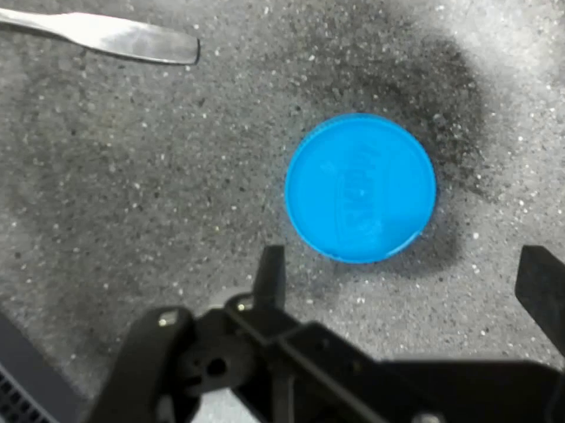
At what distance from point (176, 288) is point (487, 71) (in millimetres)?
193

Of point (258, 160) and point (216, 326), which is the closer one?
point (216, 326)

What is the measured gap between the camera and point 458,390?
8.4 centimetres

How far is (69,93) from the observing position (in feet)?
0.707

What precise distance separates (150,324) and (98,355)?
0.178m

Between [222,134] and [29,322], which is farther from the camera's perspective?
[29,322]

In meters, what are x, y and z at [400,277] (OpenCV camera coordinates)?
(0.064, 0.036, 0.229)

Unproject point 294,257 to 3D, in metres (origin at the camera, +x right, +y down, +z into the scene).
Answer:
(0.007, 0.025, 0.231)

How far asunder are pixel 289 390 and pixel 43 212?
190mm

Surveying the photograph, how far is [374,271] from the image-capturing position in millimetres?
230

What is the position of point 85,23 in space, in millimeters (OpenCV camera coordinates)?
(-89, -85, 204)

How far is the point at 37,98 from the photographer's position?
0.218 meters

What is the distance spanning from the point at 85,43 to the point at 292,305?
164mm

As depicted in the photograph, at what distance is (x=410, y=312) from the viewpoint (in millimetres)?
235

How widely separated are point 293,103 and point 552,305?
13.8cm

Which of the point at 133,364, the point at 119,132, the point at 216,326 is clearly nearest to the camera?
the point at 133,364

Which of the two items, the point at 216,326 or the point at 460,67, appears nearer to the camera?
the point at 216,326

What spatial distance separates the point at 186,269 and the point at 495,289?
16.8cm

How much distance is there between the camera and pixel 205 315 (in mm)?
121

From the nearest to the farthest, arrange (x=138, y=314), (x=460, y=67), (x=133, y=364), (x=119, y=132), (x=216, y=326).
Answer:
(x=133, y=364)
(x=216, y=326)
(x=460, y=67)
(x=119, y=132)
(x=138, y=314)

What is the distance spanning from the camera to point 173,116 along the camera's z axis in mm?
214

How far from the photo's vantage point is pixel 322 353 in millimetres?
88

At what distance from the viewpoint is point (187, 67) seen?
0.207 meters
